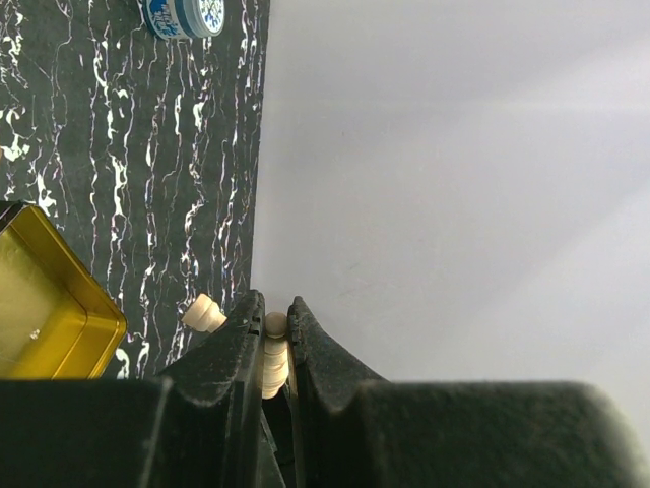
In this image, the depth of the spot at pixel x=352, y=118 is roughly 32.5 in.
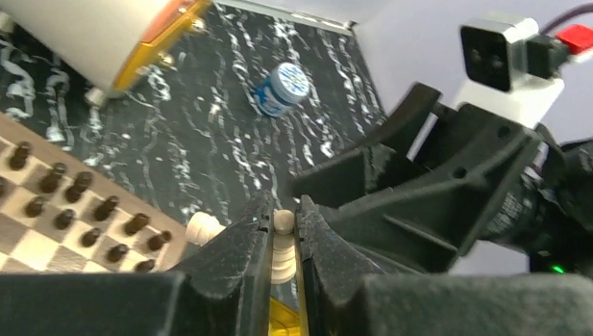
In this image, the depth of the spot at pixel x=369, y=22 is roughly 39.1 in.
